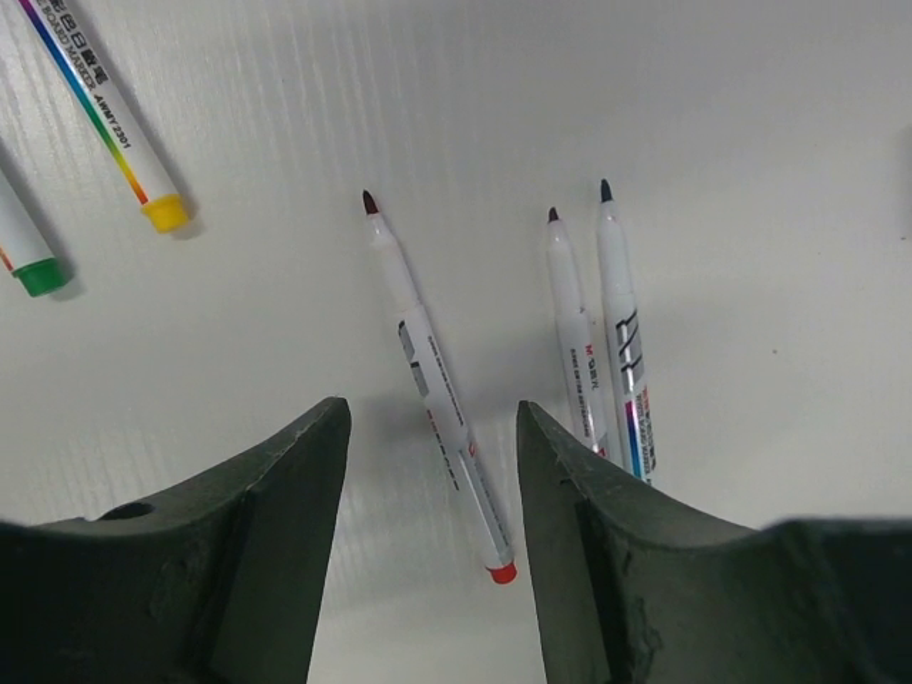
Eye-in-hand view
- Approaching the thin white pen at x=458, y=445 to sweep it apart from the green cap at x=43, y=277: come at it from the right or left, in camera terms?
- left
- Sweeping left in the camera image, does the gripper travel away from or toward the green cap at x=43, y=277?
- toward
- Which is nearer to bumping into the bottom border of the picture: the thin white pen at x=458, y=445 or the green cap at x=43, y=277?
- the thin white pen
